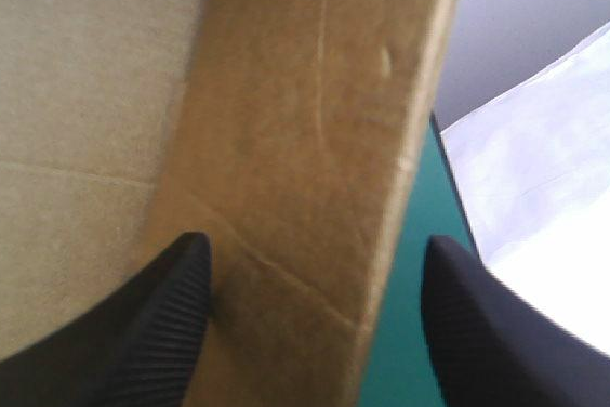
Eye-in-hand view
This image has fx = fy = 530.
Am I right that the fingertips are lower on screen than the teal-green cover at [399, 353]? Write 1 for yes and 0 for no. 0
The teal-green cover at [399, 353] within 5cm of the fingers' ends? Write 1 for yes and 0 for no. 0
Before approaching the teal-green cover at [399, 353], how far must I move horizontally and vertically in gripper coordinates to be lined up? right 3.4cm; down 8.7cm
